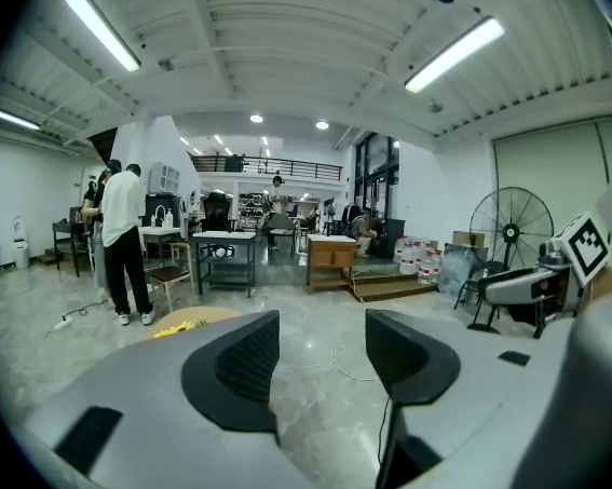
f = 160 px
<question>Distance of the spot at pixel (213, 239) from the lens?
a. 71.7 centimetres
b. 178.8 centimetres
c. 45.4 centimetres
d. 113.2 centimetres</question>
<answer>b</answer>
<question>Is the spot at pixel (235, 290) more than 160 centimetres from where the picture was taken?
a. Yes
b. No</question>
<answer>a</answer>
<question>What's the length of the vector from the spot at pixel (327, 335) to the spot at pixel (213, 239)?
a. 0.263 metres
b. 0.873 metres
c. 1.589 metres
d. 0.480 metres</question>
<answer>c</answer>
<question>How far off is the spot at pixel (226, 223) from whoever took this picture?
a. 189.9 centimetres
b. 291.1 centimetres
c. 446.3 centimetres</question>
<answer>b</answer>
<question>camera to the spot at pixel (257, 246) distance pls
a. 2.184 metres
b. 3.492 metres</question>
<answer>b</answer>
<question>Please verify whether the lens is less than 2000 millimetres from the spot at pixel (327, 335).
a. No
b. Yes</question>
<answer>b</answer>
